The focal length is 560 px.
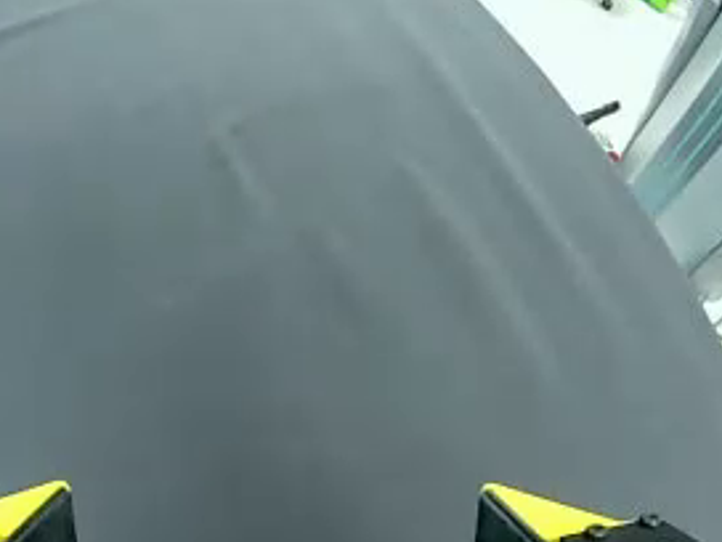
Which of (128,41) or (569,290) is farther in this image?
(128,41)

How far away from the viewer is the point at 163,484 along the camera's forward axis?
0.889 feet

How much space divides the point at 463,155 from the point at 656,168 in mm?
459

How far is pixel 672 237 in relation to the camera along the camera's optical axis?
0.78 m

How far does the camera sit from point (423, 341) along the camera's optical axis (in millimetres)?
359

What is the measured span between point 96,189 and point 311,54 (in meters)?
0.24

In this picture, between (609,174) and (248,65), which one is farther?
(609,174)

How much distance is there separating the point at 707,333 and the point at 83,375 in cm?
49.5

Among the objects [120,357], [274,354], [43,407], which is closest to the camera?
[43,407]

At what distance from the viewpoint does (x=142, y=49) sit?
1.486 ft

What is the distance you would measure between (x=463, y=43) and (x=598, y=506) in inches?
18.39

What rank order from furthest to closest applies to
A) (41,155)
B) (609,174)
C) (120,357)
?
(609,174) → (41,155) → (120,357)

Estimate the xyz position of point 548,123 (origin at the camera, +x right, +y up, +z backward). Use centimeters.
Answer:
(19.0, 14.5, -52.6)

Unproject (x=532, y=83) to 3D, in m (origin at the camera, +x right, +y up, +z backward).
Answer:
(0.187, 0.198, -0.559)

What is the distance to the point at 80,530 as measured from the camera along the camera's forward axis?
24.5cm

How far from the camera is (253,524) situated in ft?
0.90

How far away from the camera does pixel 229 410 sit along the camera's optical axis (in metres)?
0.30

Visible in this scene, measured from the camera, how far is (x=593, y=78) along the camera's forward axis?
2098 mm

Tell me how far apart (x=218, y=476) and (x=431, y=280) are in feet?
0.63

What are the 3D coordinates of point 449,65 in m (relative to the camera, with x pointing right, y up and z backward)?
(0.095, 0.207, -0.539)

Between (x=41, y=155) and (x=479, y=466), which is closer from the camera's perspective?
(x=479, y=466)

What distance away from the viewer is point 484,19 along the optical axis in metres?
0.62

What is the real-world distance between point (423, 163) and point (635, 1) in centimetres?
331.3
